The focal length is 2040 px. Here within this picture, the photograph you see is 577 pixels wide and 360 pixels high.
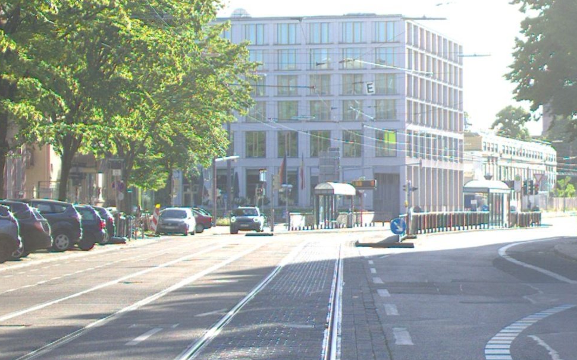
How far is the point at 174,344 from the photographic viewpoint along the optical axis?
68.0 feet

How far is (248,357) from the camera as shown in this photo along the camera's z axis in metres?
19.0

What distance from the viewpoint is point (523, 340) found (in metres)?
21.0

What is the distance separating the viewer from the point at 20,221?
55.0 m

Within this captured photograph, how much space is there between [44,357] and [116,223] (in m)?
52.2

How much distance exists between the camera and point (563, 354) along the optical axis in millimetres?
19282

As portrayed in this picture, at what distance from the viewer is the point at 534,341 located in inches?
814

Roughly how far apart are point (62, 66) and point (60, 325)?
4143cm

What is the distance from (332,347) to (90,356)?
2.43m

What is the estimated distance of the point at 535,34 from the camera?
68.9m

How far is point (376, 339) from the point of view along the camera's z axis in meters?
21.3

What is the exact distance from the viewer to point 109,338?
854 inches

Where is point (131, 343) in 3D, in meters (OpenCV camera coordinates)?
(-1.59, 1.65, 20.70)

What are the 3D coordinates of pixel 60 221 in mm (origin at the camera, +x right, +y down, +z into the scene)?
(-6782, 1231, 60888)

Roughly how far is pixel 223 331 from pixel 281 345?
8.24 ft

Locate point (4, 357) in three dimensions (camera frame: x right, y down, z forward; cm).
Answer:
(-269, 167, 1937)
